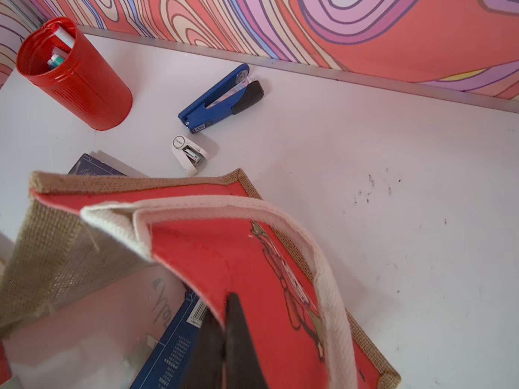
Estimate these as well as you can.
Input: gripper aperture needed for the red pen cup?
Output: The red pen cup: about 9.8 centimeters.
